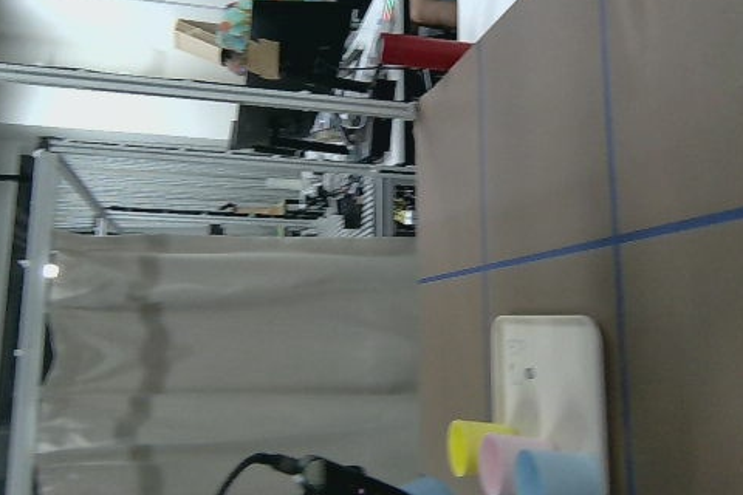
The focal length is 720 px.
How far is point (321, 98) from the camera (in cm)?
155.7
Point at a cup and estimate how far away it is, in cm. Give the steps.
Position in the image: (559, 484)
Edges: (516, 485), (607, 485)
Size in the image = 607 - 516 = 91 px
True size ≈ 10.1 cm
Distance = focal length · true size / size in the image = 720 · 10.1 / 91 = 79.9 cm
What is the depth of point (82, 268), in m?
1.931
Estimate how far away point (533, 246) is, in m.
1.004
